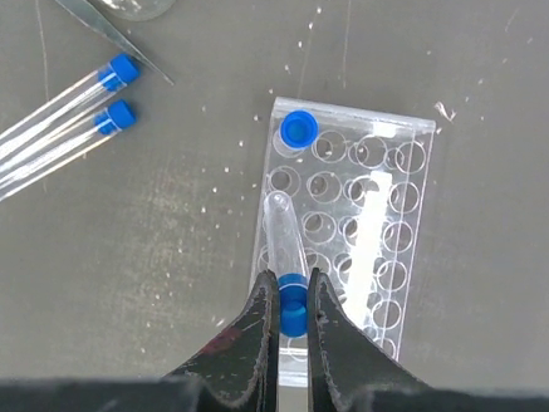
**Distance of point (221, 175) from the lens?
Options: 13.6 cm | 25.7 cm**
25.7 cm

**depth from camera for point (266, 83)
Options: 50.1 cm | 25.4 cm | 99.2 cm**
25.4 cm

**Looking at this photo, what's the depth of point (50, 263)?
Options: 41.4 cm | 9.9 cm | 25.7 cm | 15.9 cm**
25.7 cm

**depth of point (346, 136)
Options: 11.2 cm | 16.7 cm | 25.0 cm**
25.0 cm

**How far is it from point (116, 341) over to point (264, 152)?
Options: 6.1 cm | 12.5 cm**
12.5 cm

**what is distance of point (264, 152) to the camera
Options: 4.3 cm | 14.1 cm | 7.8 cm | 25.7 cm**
25.7 cm

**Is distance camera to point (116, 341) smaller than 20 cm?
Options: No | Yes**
No

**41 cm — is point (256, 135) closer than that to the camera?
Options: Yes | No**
Yes

